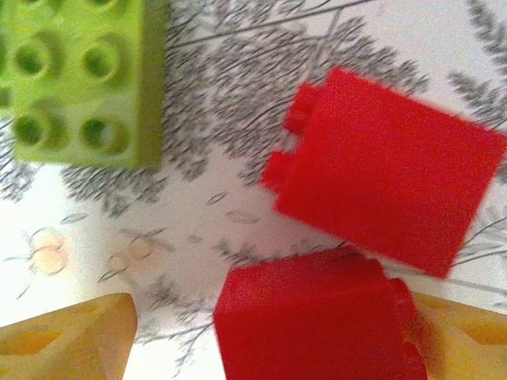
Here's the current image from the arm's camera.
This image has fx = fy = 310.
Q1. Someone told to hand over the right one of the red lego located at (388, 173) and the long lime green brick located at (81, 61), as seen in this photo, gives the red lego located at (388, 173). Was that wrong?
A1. no

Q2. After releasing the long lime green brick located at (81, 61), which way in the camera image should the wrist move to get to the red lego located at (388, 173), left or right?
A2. right

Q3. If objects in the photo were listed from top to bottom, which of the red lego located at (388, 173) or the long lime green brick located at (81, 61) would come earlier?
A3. the long lime green brick

